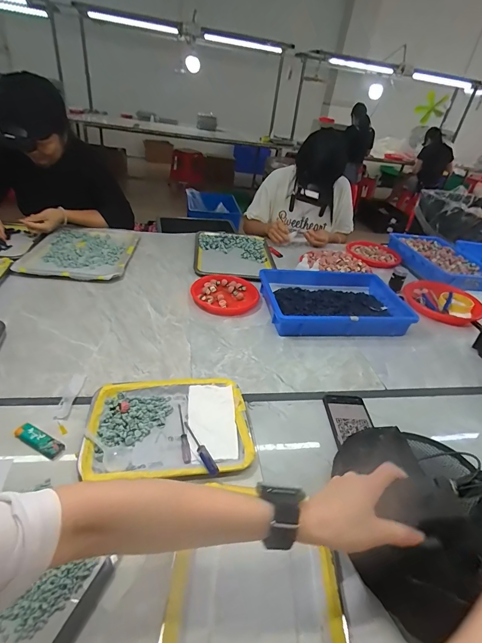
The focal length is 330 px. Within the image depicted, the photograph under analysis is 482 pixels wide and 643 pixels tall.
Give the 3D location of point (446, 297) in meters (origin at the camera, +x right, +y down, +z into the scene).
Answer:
(0.656, -0.075, 1.062)

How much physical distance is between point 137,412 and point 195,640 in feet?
1.02

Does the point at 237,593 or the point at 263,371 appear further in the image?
the point at 263,371

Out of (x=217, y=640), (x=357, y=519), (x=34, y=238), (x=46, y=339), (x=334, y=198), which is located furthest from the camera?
(x=334, y=198)

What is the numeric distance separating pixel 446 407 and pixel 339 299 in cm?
40.2

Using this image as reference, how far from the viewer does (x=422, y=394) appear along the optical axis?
2.321 feet

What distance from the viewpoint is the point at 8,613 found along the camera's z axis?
350mm

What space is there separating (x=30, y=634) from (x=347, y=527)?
342 mm

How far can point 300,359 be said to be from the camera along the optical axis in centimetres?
75.5

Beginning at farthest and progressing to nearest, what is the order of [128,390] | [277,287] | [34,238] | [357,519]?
[34,238] → [277,287] → [128,390] → [357,519]

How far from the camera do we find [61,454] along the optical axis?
0.50 meters

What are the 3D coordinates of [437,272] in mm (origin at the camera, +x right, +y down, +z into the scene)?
(732, -184, 1241)

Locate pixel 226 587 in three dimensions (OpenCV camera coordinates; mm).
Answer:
(-17, 308, 386)

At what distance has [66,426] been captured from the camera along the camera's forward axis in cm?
54.0

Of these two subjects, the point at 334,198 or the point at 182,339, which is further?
the point at 334,198

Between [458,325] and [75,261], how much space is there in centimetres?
116.3

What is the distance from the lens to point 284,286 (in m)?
0.99

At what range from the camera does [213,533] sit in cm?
30.0

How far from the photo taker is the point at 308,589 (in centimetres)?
38.6

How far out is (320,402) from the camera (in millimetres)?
645

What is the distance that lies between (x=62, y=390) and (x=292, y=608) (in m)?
0.48

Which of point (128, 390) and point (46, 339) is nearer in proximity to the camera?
point (128, 390)

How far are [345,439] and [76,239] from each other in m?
1.07
